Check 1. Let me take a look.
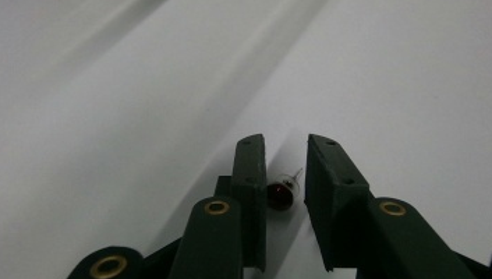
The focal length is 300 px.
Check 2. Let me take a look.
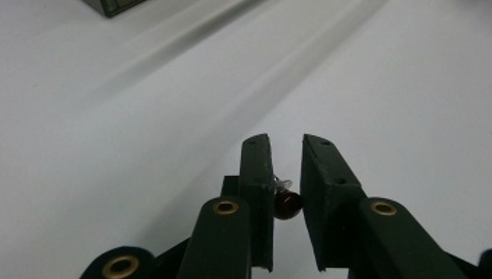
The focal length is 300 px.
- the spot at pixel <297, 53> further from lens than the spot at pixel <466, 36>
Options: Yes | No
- No
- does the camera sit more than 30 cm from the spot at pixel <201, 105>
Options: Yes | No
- No
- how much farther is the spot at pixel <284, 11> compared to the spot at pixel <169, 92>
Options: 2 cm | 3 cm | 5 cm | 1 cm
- 5 cm
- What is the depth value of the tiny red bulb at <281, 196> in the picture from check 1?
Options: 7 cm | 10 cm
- 10 cm
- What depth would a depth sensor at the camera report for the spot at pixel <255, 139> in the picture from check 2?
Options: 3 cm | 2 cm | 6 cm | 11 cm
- 11 cm
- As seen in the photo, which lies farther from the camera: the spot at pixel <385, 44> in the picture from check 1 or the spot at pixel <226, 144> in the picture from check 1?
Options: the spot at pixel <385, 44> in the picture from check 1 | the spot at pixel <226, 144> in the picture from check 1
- the spot at pixel <385, 44> in the picture from check 1
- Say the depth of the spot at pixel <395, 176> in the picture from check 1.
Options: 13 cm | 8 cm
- 13 cm
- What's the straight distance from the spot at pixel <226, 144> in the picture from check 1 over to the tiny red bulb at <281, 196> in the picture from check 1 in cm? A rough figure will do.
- 4 cm
